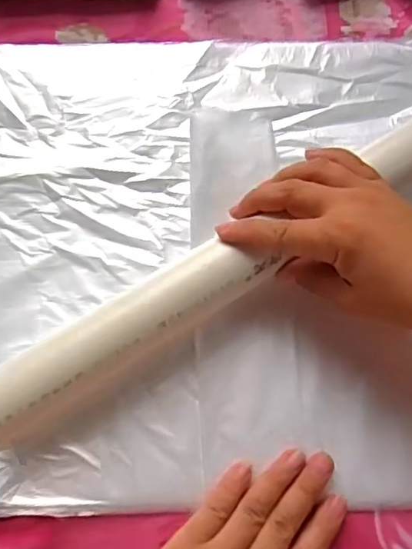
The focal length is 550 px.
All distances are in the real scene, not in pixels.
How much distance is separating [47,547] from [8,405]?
0.09 metres

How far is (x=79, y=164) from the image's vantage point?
0.37 metres

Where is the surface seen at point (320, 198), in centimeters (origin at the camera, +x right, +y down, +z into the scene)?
(6.3, -4.2, 30.6)

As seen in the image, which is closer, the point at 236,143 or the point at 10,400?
the point at 10,400

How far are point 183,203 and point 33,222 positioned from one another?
100mm

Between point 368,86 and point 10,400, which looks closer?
point 10,400

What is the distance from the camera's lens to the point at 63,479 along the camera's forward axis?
1.087 feet

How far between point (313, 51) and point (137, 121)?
0.458ft

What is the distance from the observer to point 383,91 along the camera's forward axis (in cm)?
39.1

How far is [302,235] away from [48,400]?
6.56 inches

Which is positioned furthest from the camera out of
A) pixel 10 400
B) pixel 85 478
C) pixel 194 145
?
pixel 194 145

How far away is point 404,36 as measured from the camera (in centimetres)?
40.6

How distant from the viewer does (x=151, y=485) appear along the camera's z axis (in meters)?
0.33

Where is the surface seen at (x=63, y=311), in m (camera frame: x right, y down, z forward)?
(-0.090, 0.023, 0.350)

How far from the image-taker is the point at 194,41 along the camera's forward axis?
40.0 cm

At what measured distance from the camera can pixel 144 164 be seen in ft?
1.23

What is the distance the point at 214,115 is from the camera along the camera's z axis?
1.209 ft

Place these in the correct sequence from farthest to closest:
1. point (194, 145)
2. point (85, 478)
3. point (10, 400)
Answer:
1. point (194, 145)
2. point (85, 478)
3. point (10, 400)

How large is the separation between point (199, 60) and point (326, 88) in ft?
0.31

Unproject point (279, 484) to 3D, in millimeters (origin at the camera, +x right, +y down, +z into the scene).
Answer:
(41, 118, 325)

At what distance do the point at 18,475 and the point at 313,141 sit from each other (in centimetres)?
28.4

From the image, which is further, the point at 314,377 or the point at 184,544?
the point at 314,377

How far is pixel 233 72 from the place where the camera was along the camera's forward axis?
389 millimetres
